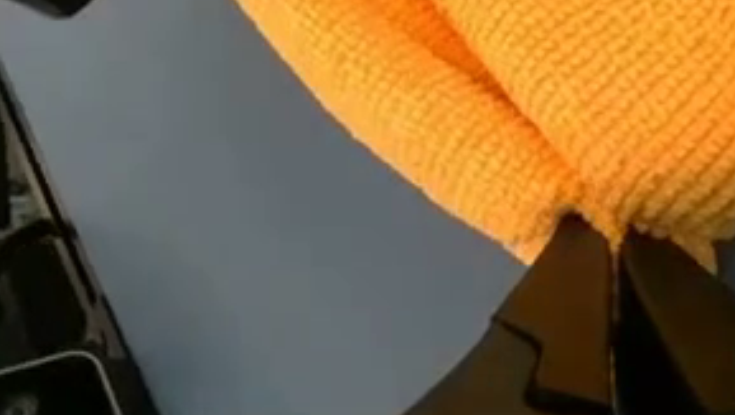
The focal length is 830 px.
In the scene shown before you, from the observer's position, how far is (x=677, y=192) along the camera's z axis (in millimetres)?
95

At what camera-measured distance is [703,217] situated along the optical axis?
9.6 centimetres

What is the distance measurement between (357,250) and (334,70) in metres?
0.044

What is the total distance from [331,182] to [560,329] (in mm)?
98

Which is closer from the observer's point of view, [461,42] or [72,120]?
[461,42]

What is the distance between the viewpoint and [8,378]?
239mm

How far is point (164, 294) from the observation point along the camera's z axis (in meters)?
0.233

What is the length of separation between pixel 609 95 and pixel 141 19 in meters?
0.164

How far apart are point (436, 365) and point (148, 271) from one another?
0.116m

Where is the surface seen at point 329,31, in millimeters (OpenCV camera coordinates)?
(-6, -27, 129)

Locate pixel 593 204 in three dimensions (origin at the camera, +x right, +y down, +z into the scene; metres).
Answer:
(0.029, 0.000, 0.103)

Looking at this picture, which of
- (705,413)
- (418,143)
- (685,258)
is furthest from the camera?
(418,143)

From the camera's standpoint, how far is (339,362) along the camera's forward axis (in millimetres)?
170

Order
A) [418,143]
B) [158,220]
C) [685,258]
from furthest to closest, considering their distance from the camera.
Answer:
[158,220] > [418,143] > [685,258]

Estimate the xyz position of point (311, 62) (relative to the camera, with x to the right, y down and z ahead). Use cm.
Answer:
(-0.8, -2.3, 13.1)

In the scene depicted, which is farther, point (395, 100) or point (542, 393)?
point (395, 100)

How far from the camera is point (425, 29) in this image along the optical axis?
126mm

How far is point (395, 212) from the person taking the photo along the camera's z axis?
15.1 centimetres

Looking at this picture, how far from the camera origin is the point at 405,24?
0.415ft

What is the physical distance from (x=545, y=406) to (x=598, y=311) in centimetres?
1.8

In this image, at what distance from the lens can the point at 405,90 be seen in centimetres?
12.1

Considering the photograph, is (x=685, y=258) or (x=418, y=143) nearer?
(x=685, y=258)

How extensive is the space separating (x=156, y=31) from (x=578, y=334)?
0.585 feet
